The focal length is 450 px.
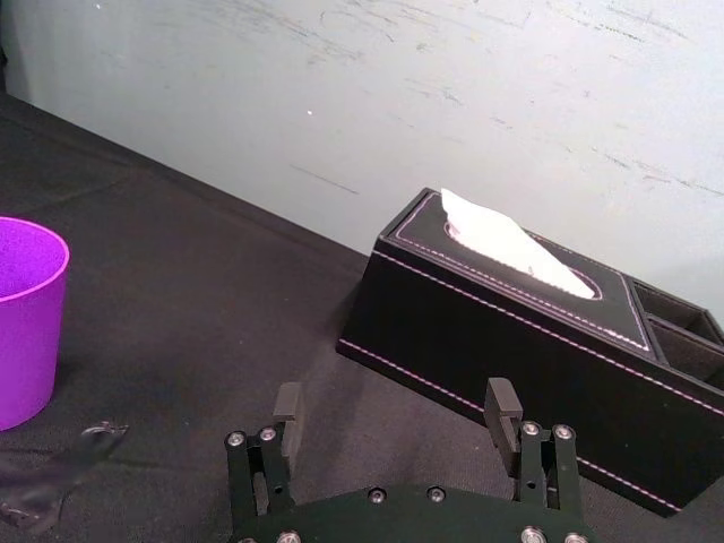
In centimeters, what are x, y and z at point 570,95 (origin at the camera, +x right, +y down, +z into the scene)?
(25.1, -22.5, 54.3)

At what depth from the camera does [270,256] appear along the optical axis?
39.0cm

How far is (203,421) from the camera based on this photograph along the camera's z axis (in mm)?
236

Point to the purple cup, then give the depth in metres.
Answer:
(25, 316), 0.170 metres

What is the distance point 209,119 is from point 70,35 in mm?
294

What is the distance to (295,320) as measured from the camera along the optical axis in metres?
0.329

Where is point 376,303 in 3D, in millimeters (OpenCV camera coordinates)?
(6, 16, 285)

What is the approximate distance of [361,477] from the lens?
0.238 meters

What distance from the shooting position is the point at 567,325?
24.7cm

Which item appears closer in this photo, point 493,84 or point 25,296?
point 25,296

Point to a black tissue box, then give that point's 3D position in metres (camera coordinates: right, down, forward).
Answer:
(531, 328), at (0.094, 0.029, 0.254)

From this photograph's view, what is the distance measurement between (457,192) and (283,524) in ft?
1.896

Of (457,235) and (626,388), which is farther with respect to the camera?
(457,235)

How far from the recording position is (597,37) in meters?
0.510

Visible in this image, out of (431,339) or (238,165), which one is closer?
(431,339)

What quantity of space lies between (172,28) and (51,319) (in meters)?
0.668

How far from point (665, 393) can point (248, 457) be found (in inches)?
8.81

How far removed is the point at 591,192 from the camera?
582mm

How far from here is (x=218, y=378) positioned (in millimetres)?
263
